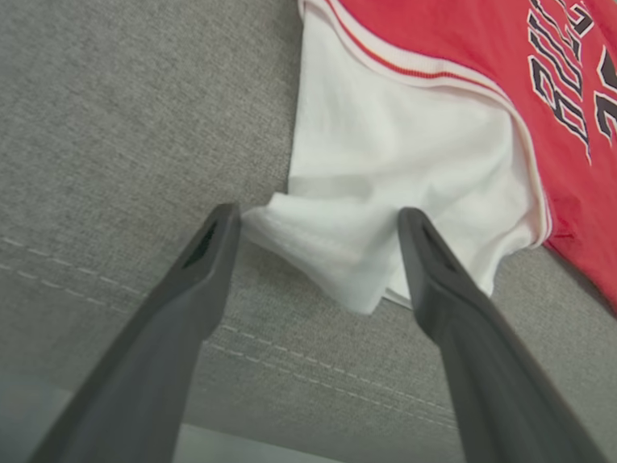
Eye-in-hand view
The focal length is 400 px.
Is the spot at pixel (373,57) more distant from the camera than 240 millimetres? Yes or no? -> No
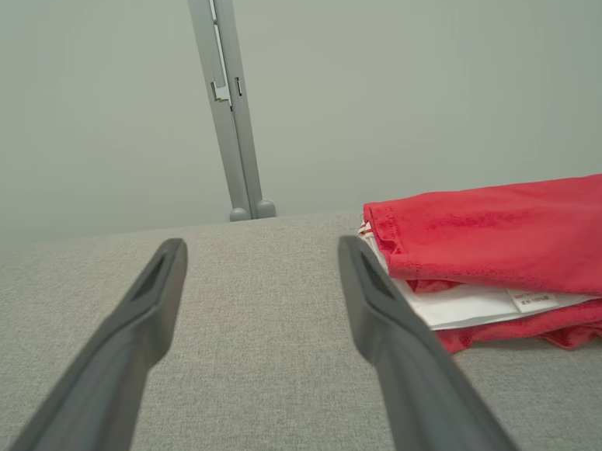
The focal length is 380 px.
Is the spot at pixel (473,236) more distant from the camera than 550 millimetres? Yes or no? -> No
